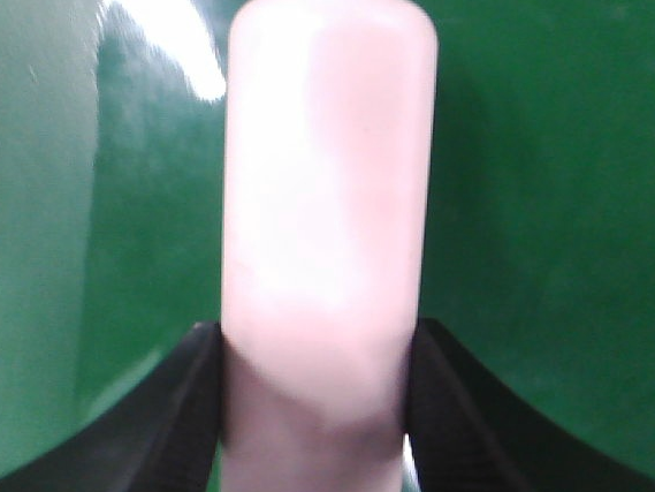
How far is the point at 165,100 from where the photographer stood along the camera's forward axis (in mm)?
205

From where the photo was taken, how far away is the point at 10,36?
20.1cm

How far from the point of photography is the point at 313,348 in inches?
4.16

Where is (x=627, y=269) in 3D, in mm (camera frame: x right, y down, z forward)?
(111, 8, 215)

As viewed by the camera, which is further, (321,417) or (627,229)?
(627,229)

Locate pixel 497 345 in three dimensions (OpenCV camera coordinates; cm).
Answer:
(6.7, 3.9, 22.7)

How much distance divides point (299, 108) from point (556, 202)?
0.138 m

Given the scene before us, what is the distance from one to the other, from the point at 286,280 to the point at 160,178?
0.123 m

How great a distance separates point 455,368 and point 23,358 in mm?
207

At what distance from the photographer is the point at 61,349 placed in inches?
9.39

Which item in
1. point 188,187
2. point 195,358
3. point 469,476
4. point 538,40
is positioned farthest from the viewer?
point 188,187

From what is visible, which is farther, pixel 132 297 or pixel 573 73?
pixel 132 297

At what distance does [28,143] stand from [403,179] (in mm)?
165

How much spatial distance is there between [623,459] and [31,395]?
0.244 metres

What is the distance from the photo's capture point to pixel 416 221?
114 millimetres

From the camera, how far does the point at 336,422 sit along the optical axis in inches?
3.42

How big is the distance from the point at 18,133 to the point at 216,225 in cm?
8.1

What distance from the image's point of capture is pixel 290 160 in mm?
106

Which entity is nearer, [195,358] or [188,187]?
[195,358]

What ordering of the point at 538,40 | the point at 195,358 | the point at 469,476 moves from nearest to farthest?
1. the point at 469,476
2. the point at 195,358
3. the point at 538,40

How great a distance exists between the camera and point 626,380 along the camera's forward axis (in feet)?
0.752

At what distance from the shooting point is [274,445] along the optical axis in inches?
4.33

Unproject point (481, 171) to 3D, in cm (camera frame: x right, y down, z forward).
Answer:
(5.6, -2.7, 20.7)
